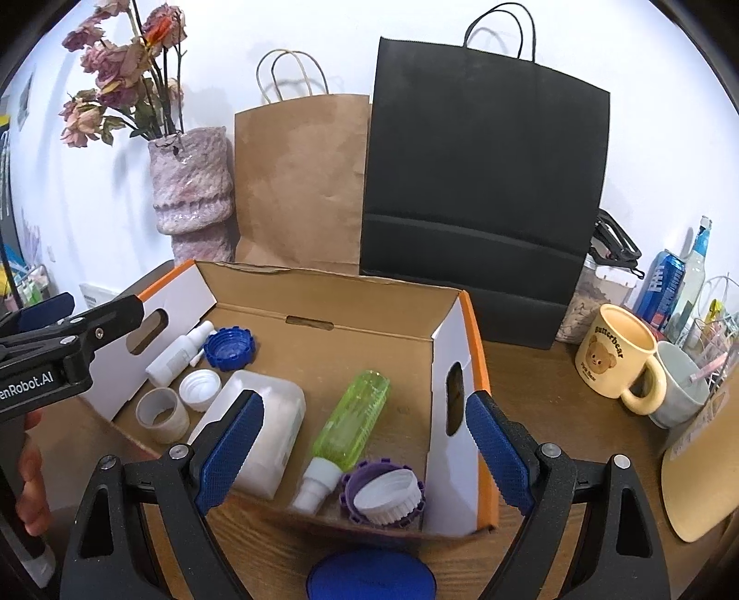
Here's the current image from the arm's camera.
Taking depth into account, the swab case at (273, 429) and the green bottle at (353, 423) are 2.2 inches apart.
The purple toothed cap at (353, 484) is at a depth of 6.1 inches.
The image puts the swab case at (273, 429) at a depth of 6.7 inches.
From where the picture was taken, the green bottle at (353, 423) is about 7.6 inches away.
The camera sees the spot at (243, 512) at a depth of 5.7 inches.
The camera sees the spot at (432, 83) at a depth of 7.8 inches.
